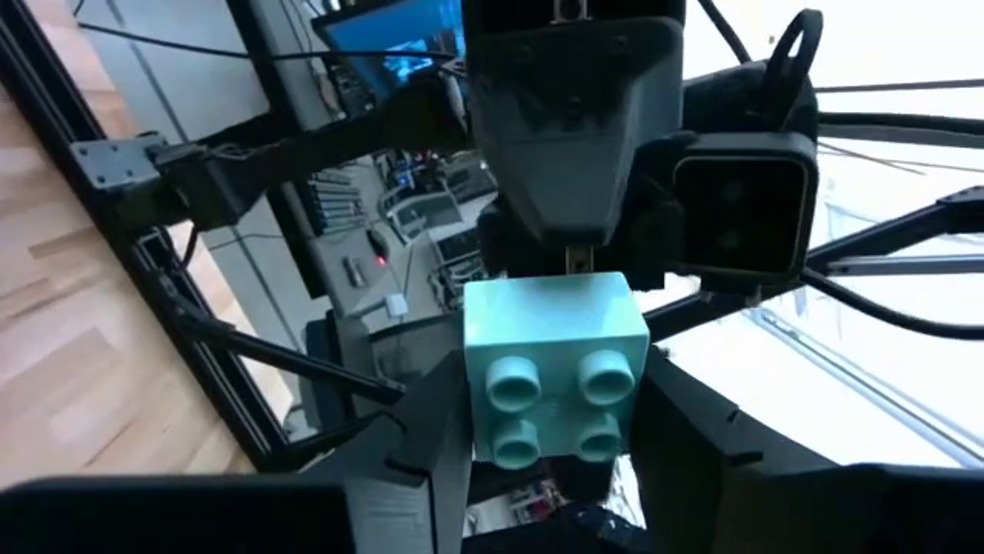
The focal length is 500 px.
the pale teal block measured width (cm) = 3.0
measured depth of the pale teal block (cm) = 8.2
